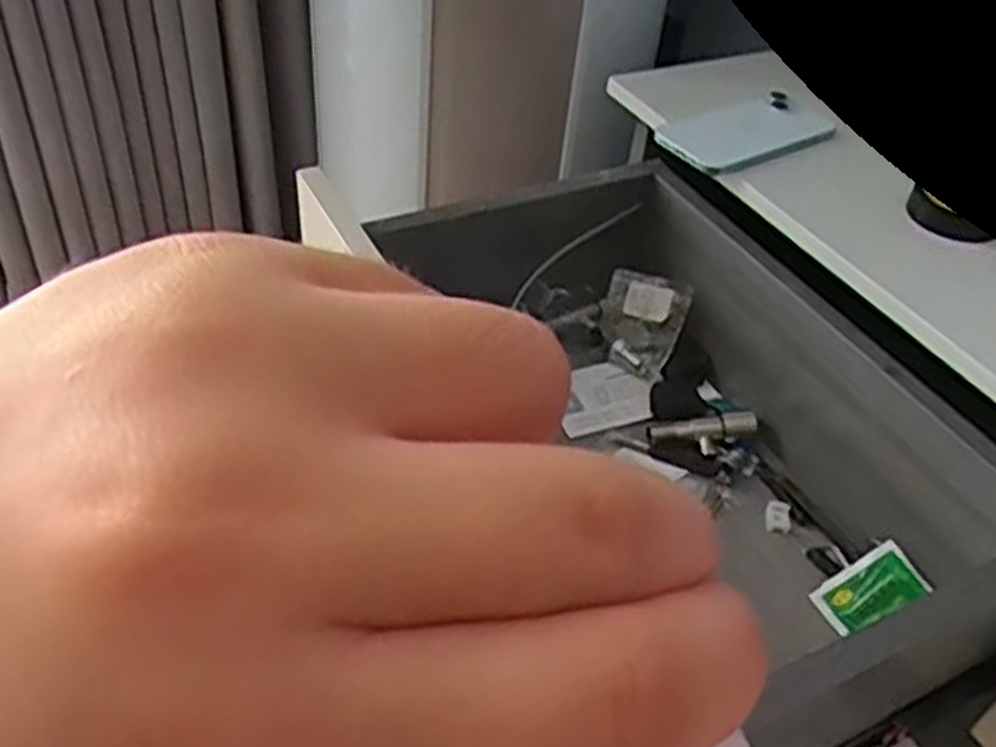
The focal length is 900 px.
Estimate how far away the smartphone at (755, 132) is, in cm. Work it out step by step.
Edge pixels: (654, 139), (835, 128)
True span across the view ≈ 14.2 cm
Apparent span = √((835 − 654)² + (139 − 128)²) = 181 px
Distance from the camera = focal length × true span / apparent span = 900 × 14.2 / 181 = 70.6 cm
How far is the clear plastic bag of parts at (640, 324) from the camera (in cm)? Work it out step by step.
Edge pixels: (665, 278), (629, 372)
True span across the view ≈ 8.7 cm
Apparent span = √((665 − 629)² + (372 − 278)²) = 101 px
Distance from the camera = focal length × true span / apparent span = 900 × 8.7 / 101 = 77.5 cm
